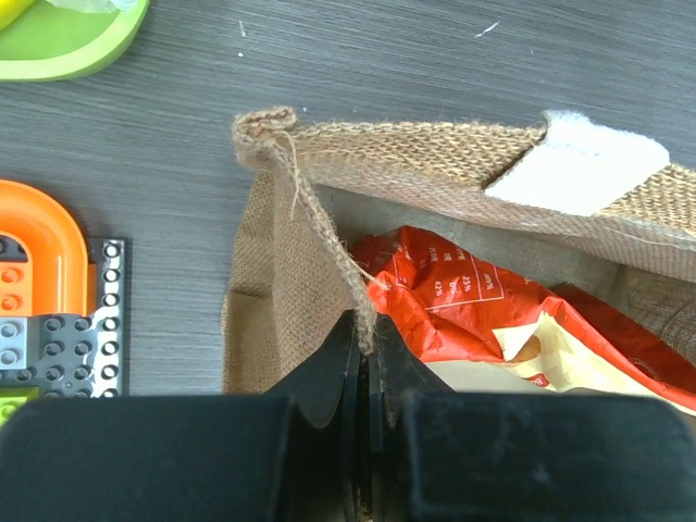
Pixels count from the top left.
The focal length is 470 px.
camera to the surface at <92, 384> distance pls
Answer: Approximately 31.3 cm
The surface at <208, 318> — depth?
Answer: Approximately 33.5 cm
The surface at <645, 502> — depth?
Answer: Approximately 2.8 cm
